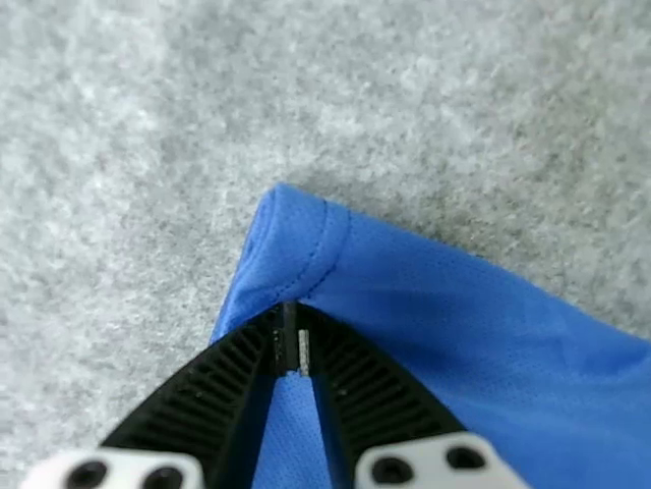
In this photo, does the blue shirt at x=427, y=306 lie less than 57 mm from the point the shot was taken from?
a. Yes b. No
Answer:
b
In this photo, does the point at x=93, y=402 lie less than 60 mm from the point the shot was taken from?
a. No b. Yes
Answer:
a
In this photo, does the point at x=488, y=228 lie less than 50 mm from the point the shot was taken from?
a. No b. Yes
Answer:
a
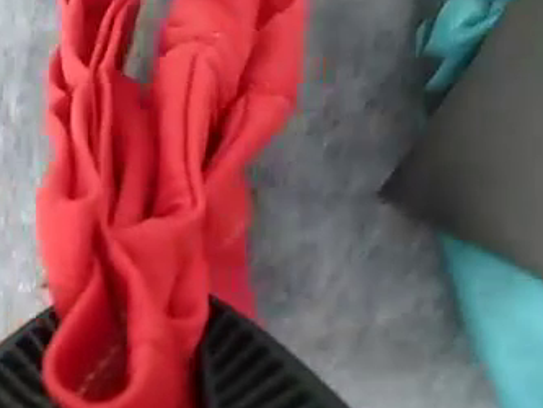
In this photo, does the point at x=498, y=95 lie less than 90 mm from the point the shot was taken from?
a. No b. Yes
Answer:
a
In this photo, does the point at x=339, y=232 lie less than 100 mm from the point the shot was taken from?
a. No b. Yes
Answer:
a
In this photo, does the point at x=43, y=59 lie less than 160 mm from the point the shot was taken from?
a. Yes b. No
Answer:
b
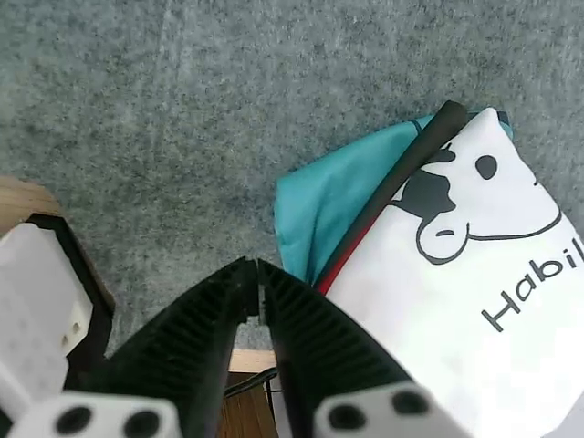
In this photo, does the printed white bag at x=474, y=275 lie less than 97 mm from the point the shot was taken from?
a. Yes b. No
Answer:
b
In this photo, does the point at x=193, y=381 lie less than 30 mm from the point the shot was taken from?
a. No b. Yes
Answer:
a
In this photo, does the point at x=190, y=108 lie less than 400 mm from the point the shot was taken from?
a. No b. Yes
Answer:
b
